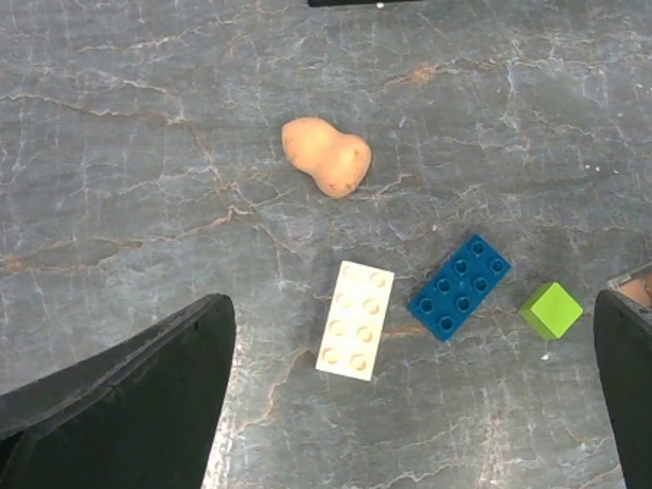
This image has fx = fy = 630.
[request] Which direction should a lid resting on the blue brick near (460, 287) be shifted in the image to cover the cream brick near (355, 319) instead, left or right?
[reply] left
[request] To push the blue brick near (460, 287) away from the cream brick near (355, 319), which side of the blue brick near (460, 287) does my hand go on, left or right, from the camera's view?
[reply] left
